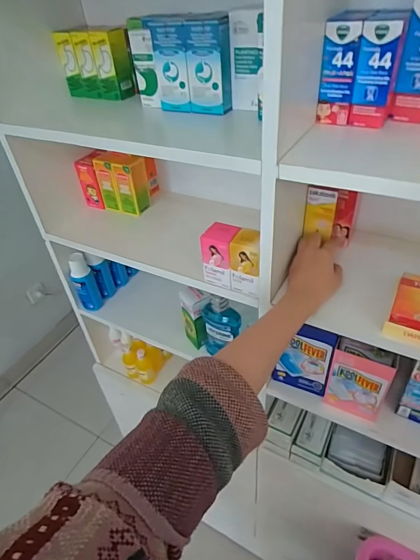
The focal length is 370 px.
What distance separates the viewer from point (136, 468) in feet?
0.899

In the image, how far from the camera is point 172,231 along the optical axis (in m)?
0.781

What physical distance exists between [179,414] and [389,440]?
1.675 ft

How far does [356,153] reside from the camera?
1.660ft

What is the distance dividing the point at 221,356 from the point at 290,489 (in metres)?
1.016

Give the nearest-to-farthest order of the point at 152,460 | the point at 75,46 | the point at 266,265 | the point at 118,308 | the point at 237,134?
the point at 152,460 → the point at 266,265 → the point at 237,134 → the point at 75,46 → the point at 118,308

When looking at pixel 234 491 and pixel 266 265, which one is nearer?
pixel 266 265

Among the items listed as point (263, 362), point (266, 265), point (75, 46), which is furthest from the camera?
point (75, 46)

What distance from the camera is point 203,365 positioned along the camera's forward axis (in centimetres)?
38.0

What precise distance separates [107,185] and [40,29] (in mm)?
281

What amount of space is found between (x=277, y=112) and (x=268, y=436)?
0.681 meters

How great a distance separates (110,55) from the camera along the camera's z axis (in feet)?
2.057

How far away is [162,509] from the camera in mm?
258

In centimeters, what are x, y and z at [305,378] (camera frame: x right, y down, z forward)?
(17.2, 17.7, 66.1)

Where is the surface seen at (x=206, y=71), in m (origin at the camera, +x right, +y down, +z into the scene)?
(-0.006, -0.302, 0.533)

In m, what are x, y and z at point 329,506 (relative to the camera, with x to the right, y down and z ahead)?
(0.377, 0.716, 1.164)

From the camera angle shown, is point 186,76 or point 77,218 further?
point 77,218

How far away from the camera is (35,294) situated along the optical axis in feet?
5.909

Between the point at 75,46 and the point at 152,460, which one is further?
the point at 75,46

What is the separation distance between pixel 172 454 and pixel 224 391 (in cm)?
8.5

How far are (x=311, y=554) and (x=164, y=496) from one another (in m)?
1.192

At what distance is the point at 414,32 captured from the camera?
1.406 feet

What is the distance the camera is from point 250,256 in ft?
1.711
